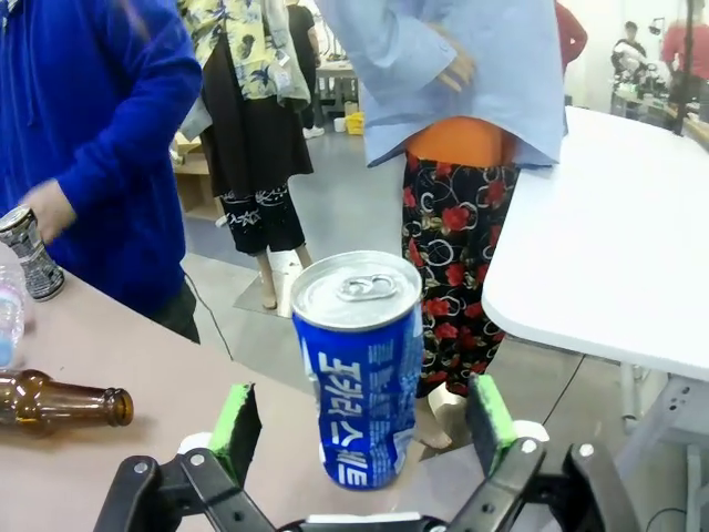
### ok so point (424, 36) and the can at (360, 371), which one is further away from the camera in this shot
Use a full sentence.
Of point (424, 36) and the can at (360, 371), the more remote from the camera is point (424, 36).

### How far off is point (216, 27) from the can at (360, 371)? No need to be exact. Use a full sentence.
Point (216, 27) lies at a distance from the can at (360, 371) of about 142 centimetres.

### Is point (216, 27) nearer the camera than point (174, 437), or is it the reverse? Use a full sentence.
Out of point (216, 27) and point (174, 437), closest to the camera is point (174, 437).

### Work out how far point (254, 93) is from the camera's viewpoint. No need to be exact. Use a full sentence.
Point (254, 93) appears at a camera distance of 128 centimetres.

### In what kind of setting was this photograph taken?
An indoor workshop or laboratory-like space.

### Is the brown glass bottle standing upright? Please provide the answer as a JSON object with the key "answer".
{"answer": "no"}

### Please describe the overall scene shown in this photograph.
A gripper with green pads on its fingers is positioned around a blue can with a silver top, near the edge of a table. To the left are a brown glass bottle lying on its side, part of a clear plastic bottle, and another can being held by a person in a blue top. Behind the table are clothed mannequins, a white table, and other people in a bright indoor space.

